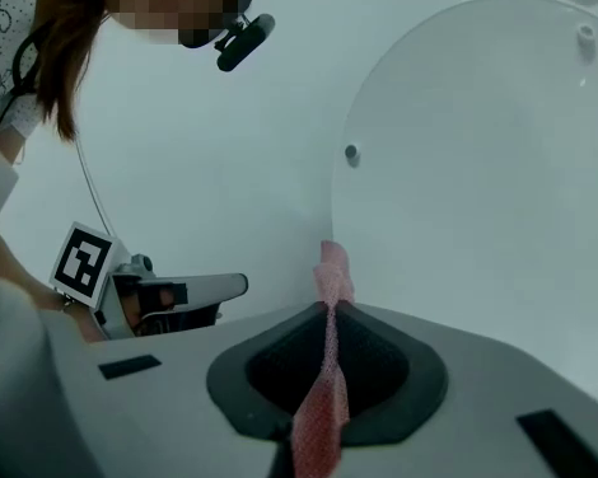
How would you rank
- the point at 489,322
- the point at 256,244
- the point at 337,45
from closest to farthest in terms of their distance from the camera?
the point at 489,322
the point at 337,45
the point at 256,244

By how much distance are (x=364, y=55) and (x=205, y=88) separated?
63.4cm

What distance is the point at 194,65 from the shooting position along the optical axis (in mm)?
590

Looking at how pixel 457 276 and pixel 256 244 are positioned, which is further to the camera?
pixel 256 244

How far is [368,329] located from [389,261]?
0.428 feet

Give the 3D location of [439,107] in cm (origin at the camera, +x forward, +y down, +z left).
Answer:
(11.4, -11.3, -12.0)

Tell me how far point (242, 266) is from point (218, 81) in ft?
2.511

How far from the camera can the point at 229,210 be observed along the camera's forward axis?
67.2cm

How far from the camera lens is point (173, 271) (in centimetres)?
57.7

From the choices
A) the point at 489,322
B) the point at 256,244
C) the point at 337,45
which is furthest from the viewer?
the point at 256,244

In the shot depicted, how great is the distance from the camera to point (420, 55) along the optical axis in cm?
10.6

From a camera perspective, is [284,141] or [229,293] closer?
[229,293]

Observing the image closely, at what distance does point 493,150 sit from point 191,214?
0.721 metres

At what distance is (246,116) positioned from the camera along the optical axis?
710 millimetres

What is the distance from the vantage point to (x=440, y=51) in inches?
3.57

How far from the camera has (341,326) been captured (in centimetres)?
10.1

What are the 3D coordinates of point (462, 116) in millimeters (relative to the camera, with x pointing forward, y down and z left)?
(103, -99, -133)

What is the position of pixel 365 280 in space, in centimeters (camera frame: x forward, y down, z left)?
(21.5, 5.0, -7.6)

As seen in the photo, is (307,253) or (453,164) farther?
(307,253)

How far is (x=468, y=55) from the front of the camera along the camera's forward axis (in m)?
0.075

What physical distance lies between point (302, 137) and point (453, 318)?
2.335 feet

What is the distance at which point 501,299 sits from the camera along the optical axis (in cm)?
11.2

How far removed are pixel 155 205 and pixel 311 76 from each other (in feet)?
2.193
